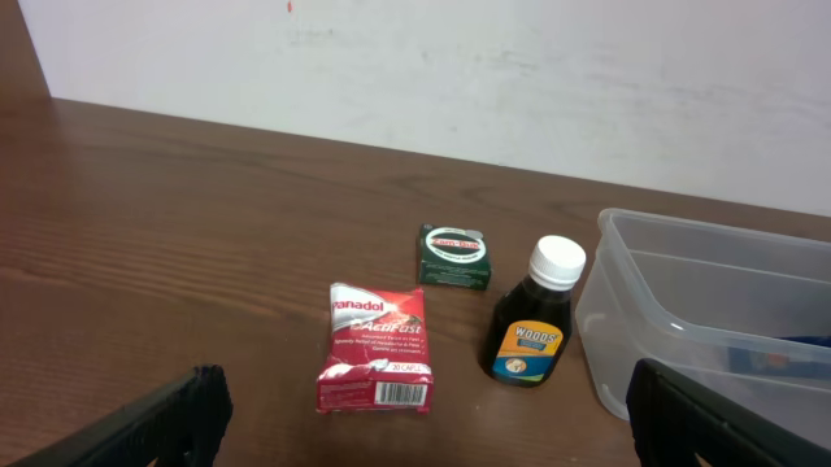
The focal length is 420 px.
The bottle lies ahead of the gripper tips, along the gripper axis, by 141 mm.
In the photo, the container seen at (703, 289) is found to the right of the gripper.
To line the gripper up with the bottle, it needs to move 70 mm right.
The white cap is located 166 mm from the end effector's fingertips.
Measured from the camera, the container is 358 mm away.
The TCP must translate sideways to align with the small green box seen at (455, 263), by 31 mm right.
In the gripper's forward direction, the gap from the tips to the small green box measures 248 mm.
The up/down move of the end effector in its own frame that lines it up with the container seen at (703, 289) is 128 mm down.
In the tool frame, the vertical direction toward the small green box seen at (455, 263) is down.
